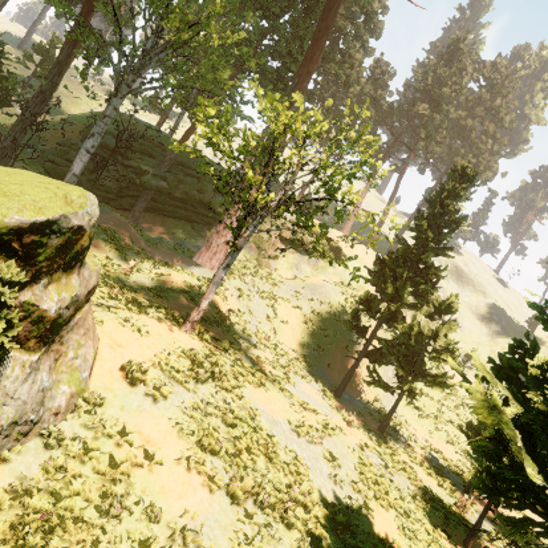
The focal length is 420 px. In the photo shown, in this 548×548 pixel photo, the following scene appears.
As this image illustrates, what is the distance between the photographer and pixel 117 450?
10.4 m

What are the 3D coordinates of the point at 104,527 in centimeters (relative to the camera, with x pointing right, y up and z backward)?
(-314, -475, -887)

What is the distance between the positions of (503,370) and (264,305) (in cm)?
2009

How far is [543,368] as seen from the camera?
650 centimetres

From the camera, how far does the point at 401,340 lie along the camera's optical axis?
78.3 feet

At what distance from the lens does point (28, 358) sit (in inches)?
365

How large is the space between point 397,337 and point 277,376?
7371 millimetres

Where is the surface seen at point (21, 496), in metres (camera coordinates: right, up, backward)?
(-4.44, -3.94, -8.51)

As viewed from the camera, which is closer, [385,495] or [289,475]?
[289,475]

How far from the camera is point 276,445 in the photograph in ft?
45.4

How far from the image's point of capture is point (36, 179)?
923 centimetres

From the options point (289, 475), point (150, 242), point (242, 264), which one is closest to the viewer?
point (289, 475)

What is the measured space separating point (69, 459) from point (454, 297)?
20.0 m

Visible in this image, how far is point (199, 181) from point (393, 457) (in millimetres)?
27193

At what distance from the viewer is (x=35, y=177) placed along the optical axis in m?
9.63

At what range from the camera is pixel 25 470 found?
9009mm

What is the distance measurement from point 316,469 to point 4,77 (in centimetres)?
3388

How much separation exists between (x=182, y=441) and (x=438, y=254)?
64.3 ft

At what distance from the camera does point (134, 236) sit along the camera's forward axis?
3011cm

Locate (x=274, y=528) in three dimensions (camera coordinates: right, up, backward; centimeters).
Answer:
(8, -624, -1110)

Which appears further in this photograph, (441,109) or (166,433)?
(441,109)

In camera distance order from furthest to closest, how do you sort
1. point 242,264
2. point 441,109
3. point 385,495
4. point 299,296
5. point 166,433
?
point 441,109 → point 242,264 → point 299,296 → point 385,495 → point 166,433

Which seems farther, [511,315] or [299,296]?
[511,315]
